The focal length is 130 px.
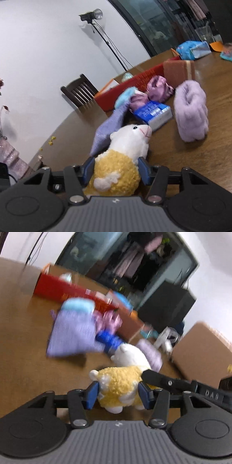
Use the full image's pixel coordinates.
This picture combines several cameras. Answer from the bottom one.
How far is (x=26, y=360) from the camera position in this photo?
0.161m

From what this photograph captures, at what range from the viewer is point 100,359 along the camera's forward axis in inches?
10.71

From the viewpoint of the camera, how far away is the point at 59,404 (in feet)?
0.288

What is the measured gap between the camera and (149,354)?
0.312 metres

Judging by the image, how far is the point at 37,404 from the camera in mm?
74

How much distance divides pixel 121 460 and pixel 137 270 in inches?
141.73

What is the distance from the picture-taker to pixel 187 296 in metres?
0.582

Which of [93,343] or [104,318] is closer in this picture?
[93,343]

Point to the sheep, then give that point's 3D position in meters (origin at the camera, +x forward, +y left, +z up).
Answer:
[120,383], at (0.137, -0.004, -0.038)

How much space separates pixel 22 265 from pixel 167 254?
318.0 centimetres

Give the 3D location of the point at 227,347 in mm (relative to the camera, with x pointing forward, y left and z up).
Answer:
(375, -419, 4)

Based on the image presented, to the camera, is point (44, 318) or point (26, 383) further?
point (44, 318)

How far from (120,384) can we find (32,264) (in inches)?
78.38

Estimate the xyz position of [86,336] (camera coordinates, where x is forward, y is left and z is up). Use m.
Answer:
(0.229, 0.051, 0.021)

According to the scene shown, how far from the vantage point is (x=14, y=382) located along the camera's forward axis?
0.125 m

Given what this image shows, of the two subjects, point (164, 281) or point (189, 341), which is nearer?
point (189, 341)

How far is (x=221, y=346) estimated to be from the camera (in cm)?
39.6

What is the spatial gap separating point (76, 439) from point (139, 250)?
355.7cm
